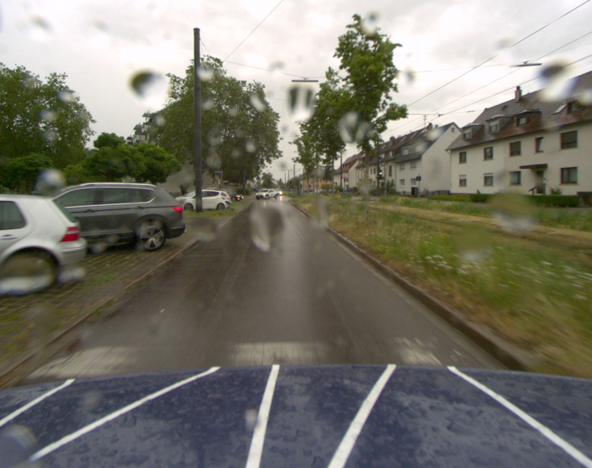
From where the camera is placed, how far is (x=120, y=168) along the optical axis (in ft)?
70.0

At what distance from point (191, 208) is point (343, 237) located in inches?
569

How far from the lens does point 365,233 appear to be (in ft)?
32.7

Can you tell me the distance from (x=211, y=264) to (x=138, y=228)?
201 cm

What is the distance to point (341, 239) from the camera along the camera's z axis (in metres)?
9.93

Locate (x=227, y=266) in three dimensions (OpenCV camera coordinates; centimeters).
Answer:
(-153, 68, 748)

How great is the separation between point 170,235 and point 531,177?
111ft

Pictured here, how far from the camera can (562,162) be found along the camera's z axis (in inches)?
1112

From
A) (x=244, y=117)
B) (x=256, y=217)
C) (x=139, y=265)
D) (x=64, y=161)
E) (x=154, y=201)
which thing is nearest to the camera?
(x=139, y=265)

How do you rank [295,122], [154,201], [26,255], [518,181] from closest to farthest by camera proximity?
[26,255], [154,201], [295,122], [518,181]

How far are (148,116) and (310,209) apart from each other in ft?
163

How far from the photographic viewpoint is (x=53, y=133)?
151 ft

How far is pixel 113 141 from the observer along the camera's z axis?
21.8 metres

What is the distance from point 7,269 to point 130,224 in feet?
10.3

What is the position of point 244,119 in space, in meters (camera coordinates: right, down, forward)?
(-6.97, -15.11, 43.46)

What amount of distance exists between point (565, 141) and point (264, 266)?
31078 mm

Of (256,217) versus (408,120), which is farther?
(256,217)

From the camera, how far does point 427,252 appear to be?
613 centimetres

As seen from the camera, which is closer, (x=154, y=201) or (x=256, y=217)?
(x=154, y=201)

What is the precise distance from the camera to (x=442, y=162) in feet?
173

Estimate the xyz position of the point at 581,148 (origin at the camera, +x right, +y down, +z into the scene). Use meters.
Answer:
(21.26, -6.46, 26.47)

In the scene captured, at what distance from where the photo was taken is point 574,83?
3075 centimetres
